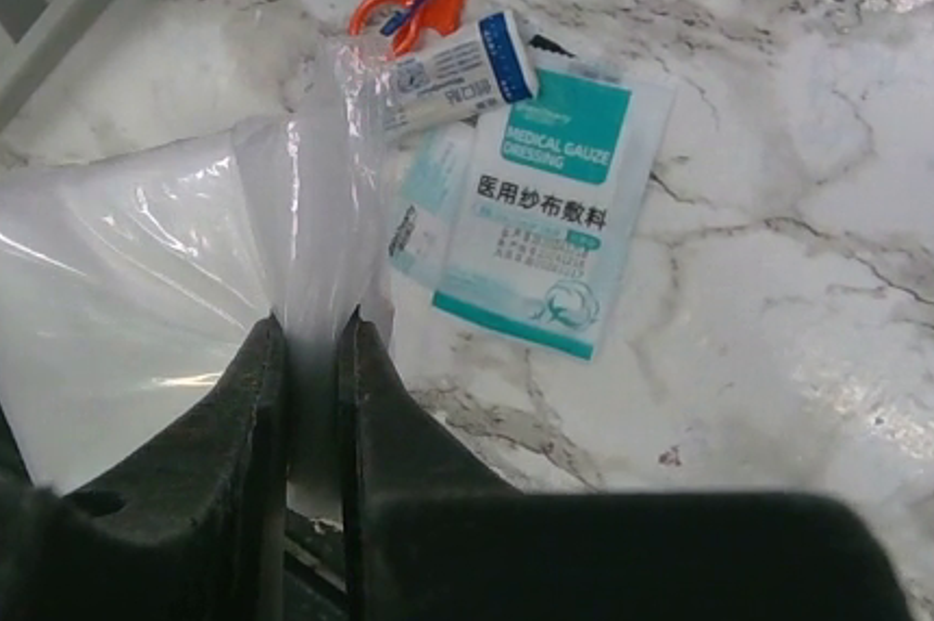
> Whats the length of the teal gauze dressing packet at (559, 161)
About 9.6 cm, I think.
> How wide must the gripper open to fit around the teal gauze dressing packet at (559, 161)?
5.7 cm or so.
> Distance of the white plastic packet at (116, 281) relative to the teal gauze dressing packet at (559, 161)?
~16.8 cm
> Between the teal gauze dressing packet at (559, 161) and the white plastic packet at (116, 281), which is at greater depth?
The teal gauze dressing packet.
